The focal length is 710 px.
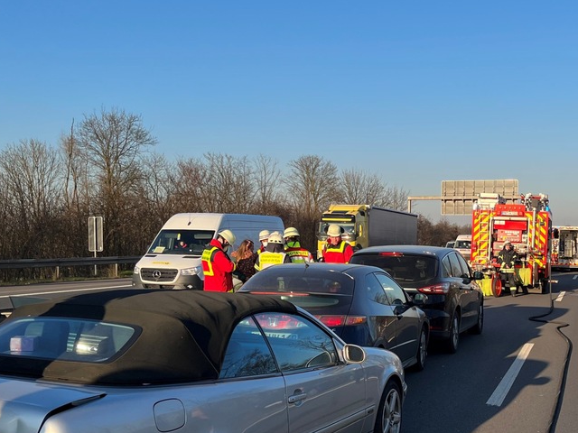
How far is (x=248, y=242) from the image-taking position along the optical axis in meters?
10.7

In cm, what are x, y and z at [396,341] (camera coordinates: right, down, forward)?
(128, 149, 826)

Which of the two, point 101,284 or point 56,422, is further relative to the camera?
point 101,284

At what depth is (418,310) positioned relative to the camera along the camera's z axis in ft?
30.0

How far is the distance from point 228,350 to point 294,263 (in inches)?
168

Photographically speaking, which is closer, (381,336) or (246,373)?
(246,373)

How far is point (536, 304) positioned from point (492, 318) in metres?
4.63

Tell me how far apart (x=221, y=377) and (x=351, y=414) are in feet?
5.13

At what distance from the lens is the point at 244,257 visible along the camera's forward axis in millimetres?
10846

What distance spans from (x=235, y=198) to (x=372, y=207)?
38.9 ft

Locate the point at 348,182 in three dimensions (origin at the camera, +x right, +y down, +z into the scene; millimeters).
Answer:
(5328, -2964, 63074)

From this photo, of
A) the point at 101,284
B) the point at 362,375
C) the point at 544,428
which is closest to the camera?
the point at 362,375

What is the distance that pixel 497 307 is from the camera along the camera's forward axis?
19.4m

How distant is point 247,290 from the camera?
26.4 ft

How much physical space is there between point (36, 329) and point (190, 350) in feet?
3.11

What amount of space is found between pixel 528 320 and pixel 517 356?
17.6ft

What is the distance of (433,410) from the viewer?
24.1 feet

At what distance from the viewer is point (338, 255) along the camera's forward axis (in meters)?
12.9

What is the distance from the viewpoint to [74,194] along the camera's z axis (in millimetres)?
32699

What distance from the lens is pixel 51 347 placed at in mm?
3987

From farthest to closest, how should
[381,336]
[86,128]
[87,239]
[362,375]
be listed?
[86,128] > [87,239] > [381,336] > [362,375]

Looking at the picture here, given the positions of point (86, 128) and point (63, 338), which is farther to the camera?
point (86, 128)

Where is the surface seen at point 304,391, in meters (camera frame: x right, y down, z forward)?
(0.10, 1.13, 4.53)
